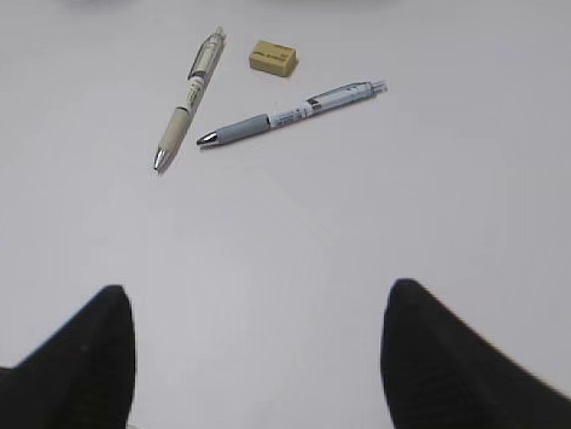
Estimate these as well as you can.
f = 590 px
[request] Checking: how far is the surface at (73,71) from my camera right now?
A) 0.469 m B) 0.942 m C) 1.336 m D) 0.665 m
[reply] A) 0.469 m
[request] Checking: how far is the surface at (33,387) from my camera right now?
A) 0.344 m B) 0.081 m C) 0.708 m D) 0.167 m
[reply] B) 0.081 m
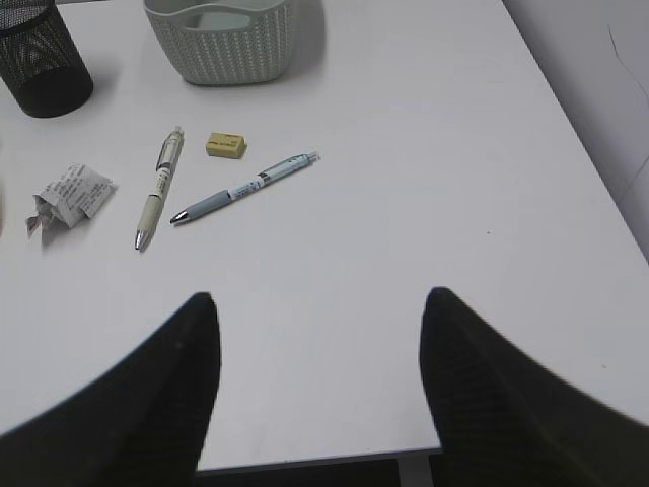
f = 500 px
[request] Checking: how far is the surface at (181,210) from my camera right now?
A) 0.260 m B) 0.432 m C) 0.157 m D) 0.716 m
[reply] B) 0.432 m
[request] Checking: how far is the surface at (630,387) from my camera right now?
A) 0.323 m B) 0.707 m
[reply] A) 0.323 m
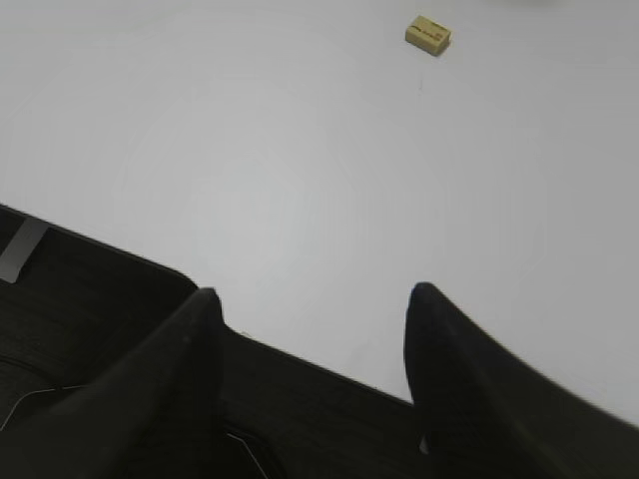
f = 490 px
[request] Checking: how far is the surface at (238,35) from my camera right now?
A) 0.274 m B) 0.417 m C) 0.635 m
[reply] B) 0.417 m
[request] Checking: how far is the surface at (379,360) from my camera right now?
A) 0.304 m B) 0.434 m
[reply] A) 0.304 m
